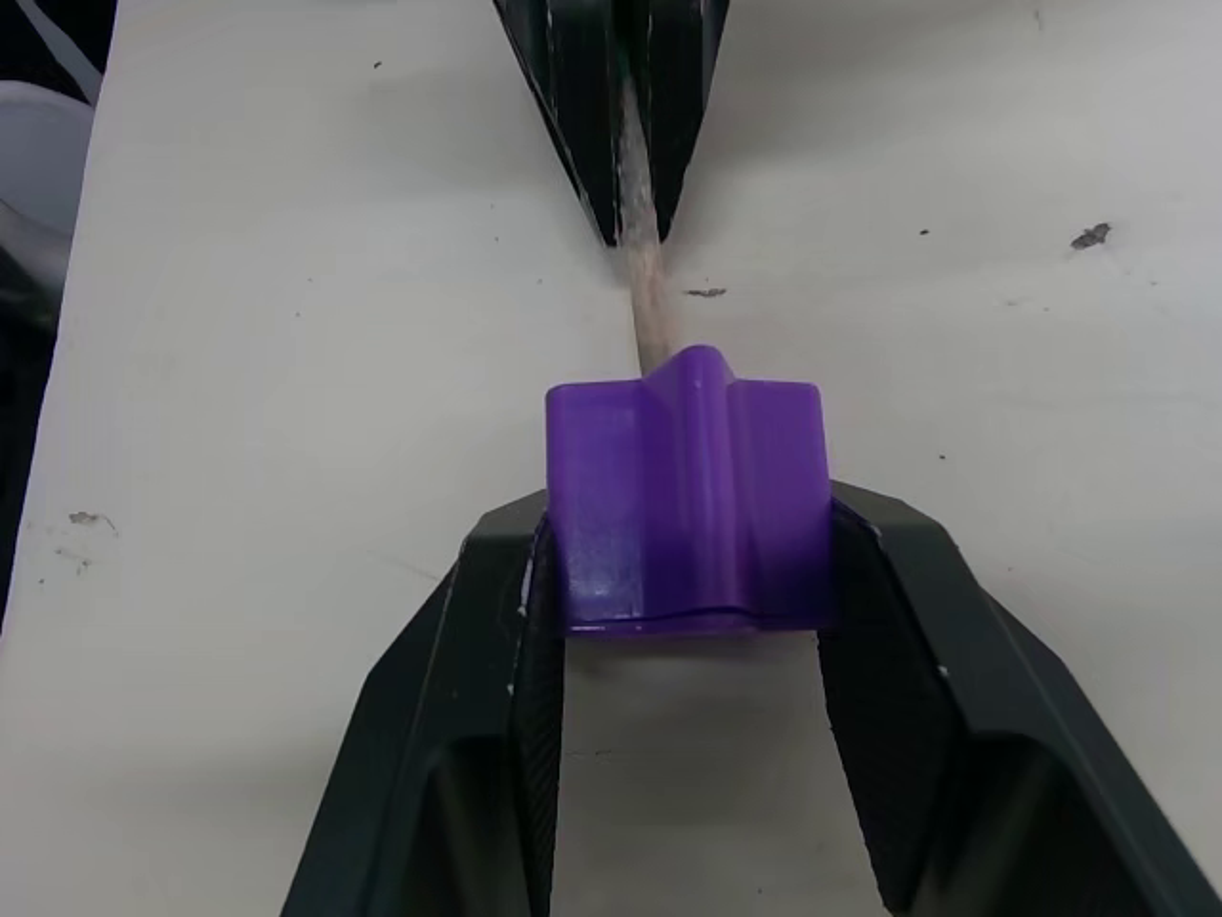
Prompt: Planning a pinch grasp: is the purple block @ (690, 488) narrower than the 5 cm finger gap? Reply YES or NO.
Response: YES

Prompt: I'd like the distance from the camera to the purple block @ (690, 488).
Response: 7.6 cm

